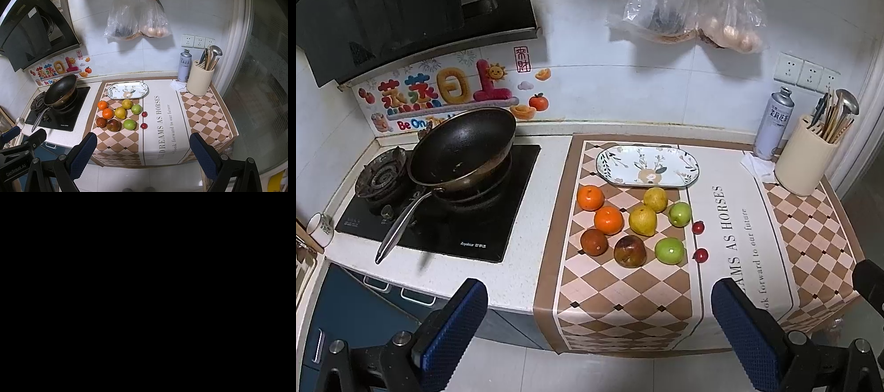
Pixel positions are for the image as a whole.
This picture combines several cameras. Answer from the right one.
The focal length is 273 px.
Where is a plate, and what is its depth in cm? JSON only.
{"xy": [648, 166], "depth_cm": 73.9}
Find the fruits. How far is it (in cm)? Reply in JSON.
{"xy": [643, 220], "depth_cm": 57.4}
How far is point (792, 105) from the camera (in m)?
0.617
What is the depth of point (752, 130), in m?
0.791
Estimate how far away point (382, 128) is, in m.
0.856
